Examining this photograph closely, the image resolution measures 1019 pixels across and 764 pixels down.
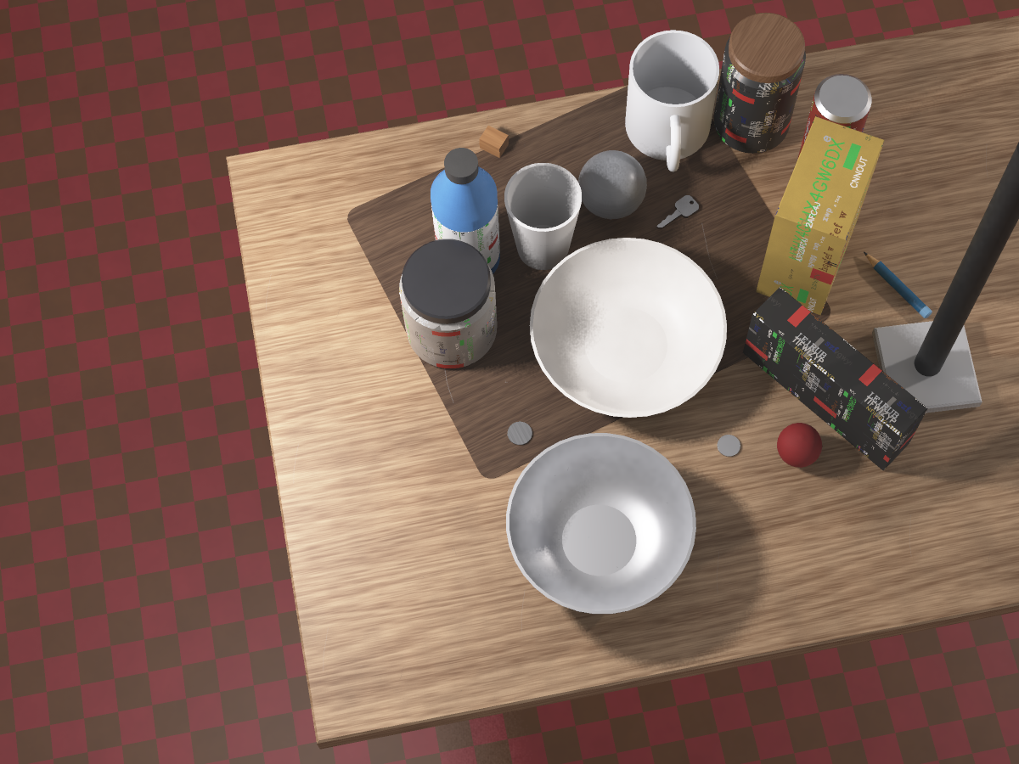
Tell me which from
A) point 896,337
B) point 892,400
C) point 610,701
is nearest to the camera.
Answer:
point 892,400

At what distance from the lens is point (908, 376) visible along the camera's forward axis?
1.711 metres

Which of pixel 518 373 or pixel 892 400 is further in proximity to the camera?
pixel 518 373

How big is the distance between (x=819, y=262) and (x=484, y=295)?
0.307 metres

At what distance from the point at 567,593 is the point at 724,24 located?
4.513 ft

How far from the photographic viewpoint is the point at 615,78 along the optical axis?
107.48 inches

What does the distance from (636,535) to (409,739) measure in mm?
800

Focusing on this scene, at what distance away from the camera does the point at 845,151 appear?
163.7 centimetres

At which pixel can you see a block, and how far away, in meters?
[493, 141], 1.810 meters

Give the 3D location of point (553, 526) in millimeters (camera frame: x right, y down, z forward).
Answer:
(40, 132, 1670)

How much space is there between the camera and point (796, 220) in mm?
1612

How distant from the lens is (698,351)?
5.638ft

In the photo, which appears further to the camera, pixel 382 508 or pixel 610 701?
pixel 610 701

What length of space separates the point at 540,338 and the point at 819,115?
331mm

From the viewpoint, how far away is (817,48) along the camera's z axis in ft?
9.001

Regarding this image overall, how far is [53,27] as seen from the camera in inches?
109.51

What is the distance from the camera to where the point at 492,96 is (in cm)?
272.2

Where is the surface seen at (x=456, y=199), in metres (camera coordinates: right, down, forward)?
(-0.047, -0.164, 1.634)
